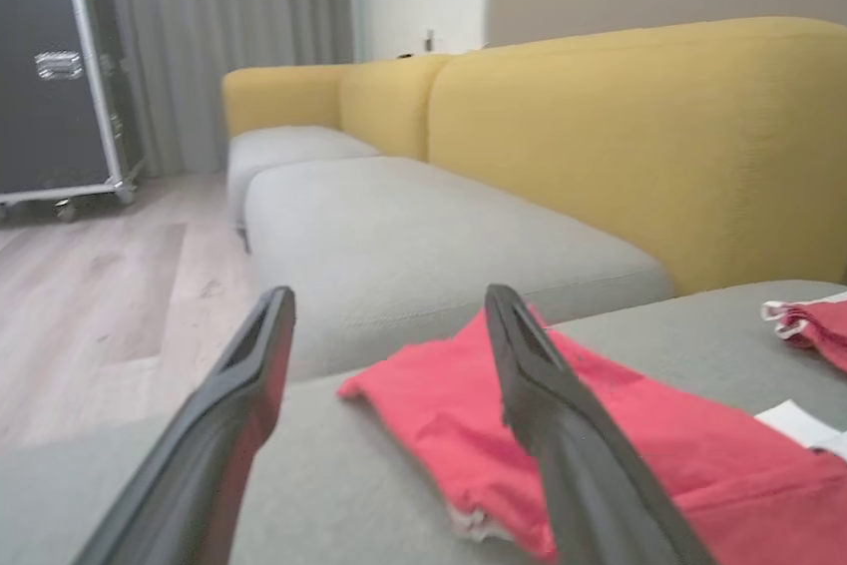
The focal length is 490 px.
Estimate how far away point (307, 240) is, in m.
0.807
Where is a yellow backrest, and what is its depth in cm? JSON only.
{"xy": [690, 134], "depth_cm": 71.3}
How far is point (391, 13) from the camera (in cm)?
264.5
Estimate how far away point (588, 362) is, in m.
0.332
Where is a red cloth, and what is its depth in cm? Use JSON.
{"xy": [814, 531], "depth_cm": 19.7}
